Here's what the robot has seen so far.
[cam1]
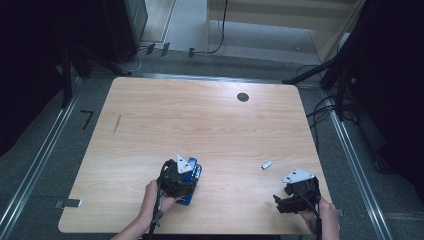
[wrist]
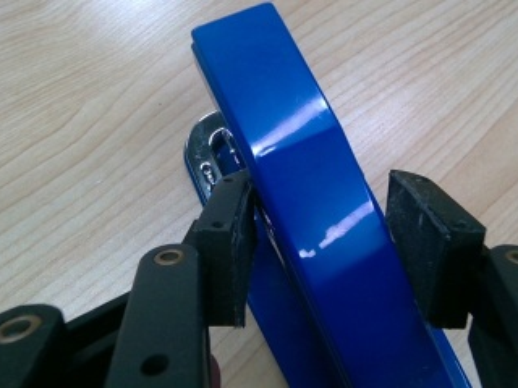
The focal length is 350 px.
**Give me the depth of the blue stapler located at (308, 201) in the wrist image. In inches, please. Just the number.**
3.3

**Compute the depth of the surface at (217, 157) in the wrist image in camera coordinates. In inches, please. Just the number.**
5.0

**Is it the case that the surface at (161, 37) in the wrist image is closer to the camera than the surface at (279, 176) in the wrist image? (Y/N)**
N

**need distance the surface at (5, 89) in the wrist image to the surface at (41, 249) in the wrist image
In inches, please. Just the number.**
3.0

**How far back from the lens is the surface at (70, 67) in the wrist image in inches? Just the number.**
6.5

